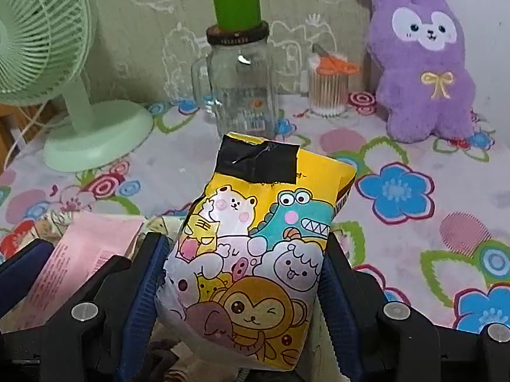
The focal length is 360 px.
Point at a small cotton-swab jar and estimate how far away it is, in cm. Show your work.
Pixel: (325, 90)
Opposite edges: (308, 85), (347, 85)
Apparent size = 347 − 308 = 39 px
Actual size ≈ 5.2 cm
Distance = focal length × actual size ÷ apparent size = 360 × 5.2 ÷ 39 = 48.0 cm
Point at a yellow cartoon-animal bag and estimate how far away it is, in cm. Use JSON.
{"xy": [238, 290], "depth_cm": 9.8}
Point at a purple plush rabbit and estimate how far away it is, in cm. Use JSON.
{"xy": [426, 90], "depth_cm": 37.6}
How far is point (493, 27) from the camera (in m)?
0.44
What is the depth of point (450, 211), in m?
0.30
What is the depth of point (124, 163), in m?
0.44
